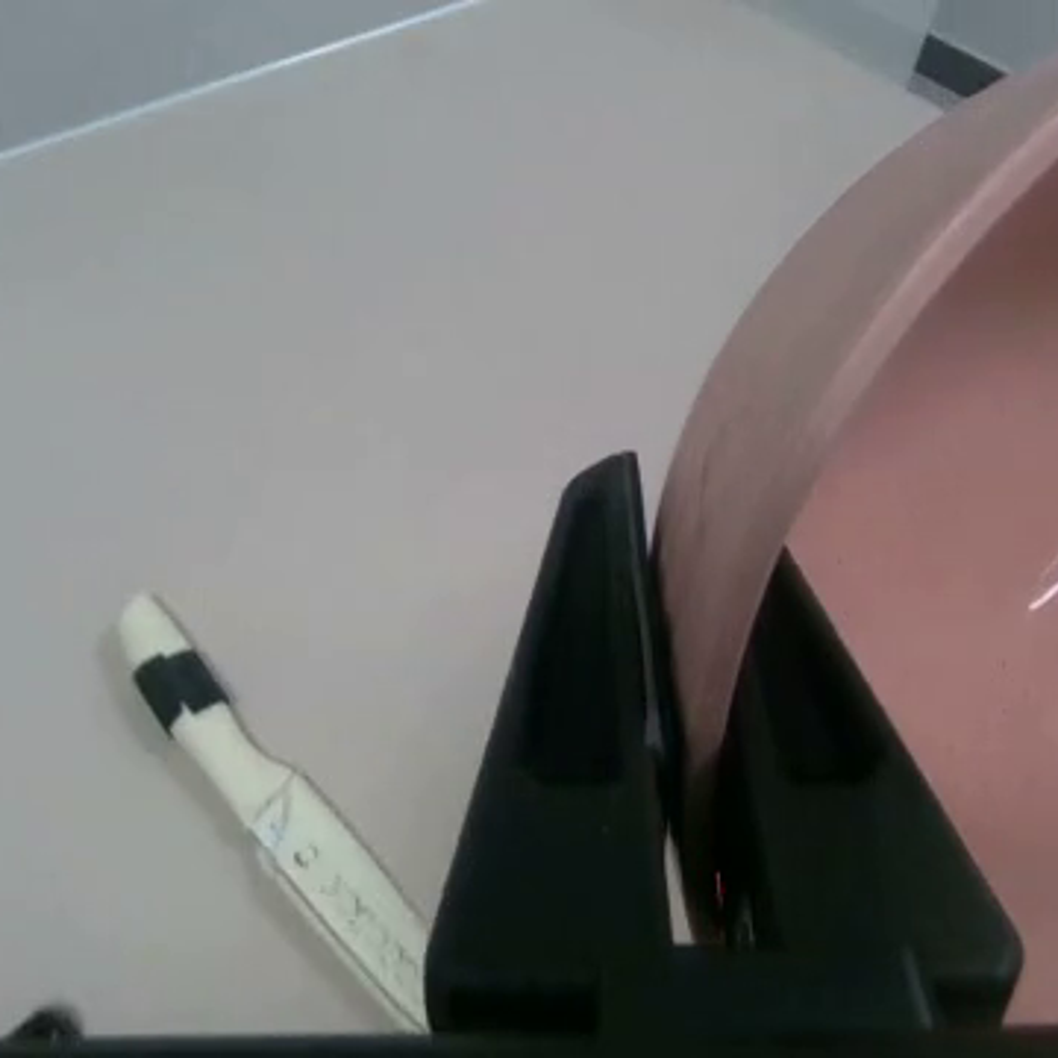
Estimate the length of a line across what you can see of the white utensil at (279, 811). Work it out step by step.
True size ~ 2.4 cm
Edges: (251, 834), (313, 785)
Size in the image = sqrt((313 - 251)**2 + (834 - 785)**2) = 79 px
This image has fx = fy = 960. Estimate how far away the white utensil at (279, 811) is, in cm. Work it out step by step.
Distance = focal length * true size / size in the image = 960 * 2.4 / 79 = 29.2 cm
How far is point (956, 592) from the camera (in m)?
0.14
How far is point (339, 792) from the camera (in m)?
0.33
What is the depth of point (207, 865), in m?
0.30
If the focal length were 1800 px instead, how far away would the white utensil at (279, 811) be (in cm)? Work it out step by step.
Distance = focal length * true size / size in the image = 1800 * 2.4 / 79 = 54.7 cm
